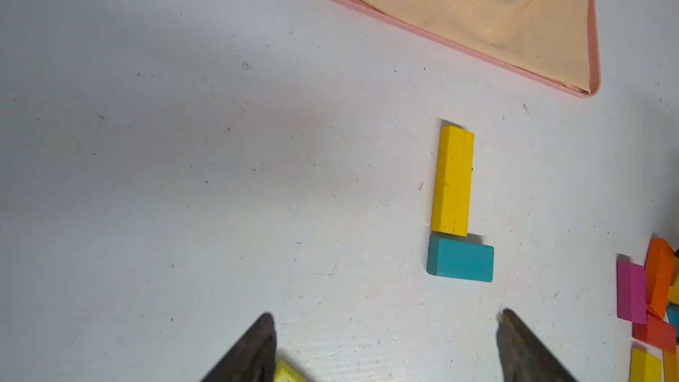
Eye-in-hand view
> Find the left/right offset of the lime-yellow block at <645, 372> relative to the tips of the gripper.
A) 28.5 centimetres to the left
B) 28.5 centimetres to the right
B)
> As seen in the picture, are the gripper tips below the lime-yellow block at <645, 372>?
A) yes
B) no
B)
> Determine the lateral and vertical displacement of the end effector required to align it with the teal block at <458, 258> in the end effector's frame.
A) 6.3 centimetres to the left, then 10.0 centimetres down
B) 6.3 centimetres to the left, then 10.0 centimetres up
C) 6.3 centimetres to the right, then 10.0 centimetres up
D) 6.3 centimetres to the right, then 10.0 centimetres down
D)
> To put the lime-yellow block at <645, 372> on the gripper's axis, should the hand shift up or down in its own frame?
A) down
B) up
A)
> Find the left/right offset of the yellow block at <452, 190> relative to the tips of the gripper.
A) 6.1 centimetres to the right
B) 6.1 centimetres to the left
A)
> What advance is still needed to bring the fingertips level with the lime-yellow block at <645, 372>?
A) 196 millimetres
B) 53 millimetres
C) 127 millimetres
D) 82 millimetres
C)
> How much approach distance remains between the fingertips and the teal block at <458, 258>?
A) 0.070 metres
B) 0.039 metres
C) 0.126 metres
C)
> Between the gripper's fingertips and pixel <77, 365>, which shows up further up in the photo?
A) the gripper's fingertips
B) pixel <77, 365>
A)
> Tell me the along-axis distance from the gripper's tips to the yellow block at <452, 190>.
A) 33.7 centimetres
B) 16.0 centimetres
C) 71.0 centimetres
B)
